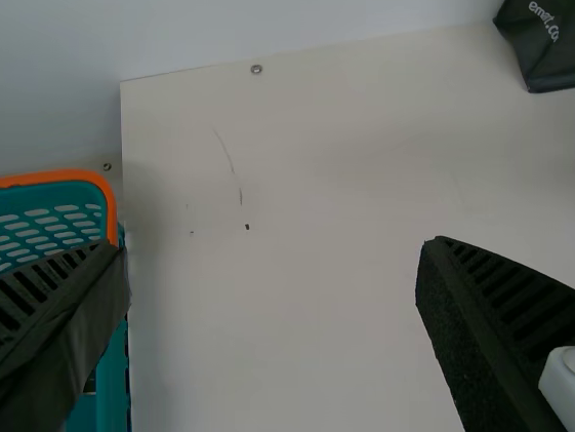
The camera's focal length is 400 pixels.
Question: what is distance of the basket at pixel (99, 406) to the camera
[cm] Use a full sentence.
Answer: The distance between the lens and the basket at pixel (99, 406) is 30.2 centimetres.

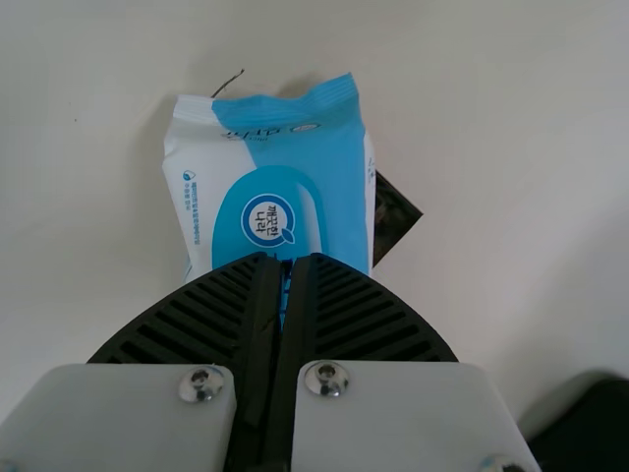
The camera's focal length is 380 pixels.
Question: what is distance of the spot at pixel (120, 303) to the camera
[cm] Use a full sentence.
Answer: The distance between the lens and the spot at pixel (120, 303) is 19.8 centimetres.

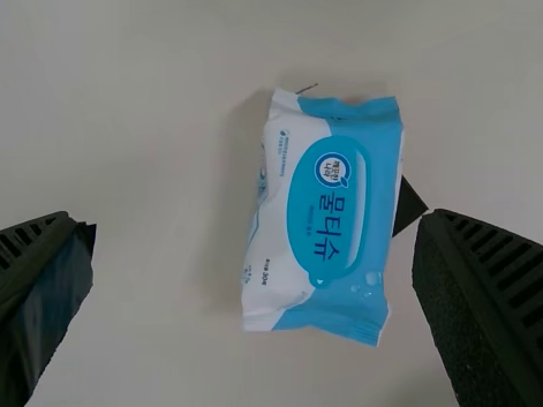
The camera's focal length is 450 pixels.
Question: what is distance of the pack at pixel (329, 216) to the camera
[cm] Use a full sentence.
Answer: The distance between the lens and the pack at pixel (329, 216) is 24.3 centimetres.

